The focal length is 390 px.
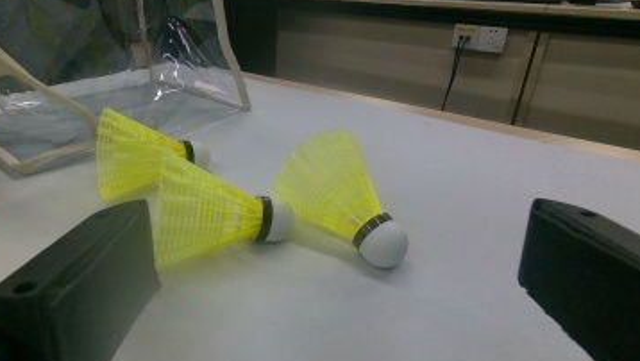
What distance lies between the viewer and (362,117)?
44.6cm

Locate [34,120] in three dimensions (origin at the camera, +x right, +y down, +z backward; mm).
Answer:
(-300, -63, -393)

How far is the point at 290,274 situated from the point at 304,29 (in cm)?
177.6

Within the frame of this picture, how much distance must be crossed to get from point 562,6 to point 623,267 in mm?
1551

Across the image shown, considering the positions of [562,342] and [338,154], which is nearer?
[562,342]

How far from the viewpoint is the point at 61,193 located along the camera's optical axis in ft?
0.89

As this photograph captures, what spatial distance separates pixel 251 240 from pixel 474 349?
131 millimetres

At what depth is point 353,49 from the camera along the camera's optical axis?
5.646 feet

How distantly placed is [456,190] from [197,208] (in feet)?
0.65

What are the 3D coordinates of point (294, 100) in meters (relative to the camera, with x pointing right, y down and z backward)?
(-0.033, -0.101, -0.493)

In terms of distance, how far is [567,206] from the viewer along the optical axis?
3.14 inches

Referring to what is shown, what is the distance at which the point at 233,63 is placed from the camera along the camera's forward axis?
42.2cm

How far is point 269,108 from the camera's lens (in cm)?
46.2

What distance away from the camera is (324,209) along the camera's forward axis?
226 mm

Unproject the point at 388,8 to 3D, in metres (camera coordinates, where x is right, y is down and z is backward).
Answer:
(0.273, -0.688, -1.571)

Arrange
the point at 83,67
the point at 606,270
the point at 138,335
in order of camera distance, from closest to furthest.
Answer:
the point at 606,270
the point at 138,335
the point at 83,67

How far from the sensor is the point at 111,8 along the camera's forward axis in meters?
0.33

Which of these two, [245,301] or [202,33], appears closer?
[245,301]

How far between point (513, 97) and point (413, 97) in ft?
1.23

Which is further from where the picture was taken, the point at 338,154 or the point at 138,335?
the point at 338,154

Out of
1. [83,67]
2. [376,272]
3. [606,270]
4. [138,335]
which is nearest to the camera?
[606,270]

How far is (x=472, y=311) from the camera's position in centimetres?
19.0

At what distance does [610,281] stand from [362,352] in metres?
0.12
